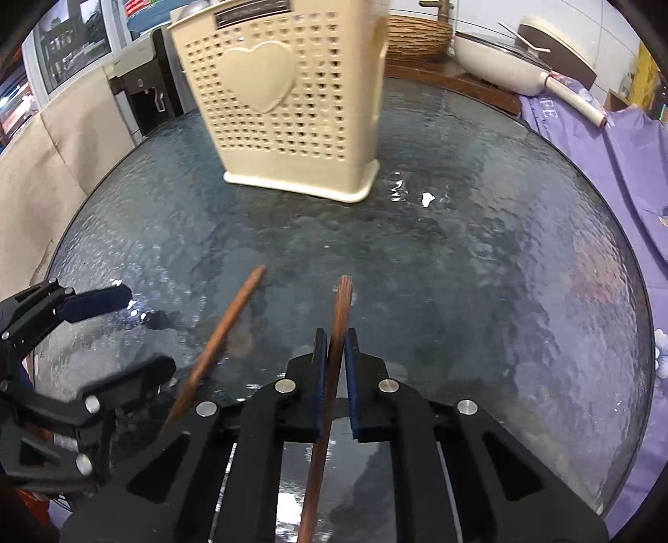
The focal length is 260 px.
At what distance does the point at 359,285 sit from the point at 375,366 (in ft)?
0.214

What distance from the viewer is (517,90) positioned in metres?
0.392

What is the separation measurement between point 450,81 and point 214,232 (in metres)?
0.622

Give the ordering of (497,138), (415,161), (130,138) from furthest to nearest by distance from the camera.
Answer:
(130,138) → (497,138) → (415,161)

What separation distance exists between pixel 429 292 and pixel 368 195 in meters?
0.091

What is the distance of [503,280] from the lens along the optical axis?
0.147 m

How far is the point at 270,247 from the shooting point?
170 millimetres

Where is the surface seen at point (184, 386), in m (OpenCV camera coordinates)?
(-0.084, 0.066, 0.117)

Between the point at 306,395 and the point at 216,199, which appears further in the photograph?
the point at 216,199

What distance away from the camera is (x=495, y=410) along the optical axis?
104 millimetres

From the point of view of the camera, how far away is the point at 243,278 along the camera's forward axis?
157mm

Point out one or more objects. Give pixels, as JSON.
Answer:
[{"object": "woven basket", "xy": [417, 37]}, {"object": "cream pan", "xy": [501, 58]}]

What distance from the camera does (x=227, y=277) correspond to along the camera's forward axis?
15.8 cm

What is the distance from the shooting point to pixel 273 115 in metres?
0.145

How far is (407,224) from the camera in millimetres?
176

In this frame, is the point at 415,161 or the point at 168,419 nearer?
the point at 168,419

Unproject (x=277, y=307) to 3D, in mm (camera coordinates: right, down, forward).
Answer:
(-32, 22, 145)

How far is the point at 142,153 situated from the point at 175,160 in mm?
123
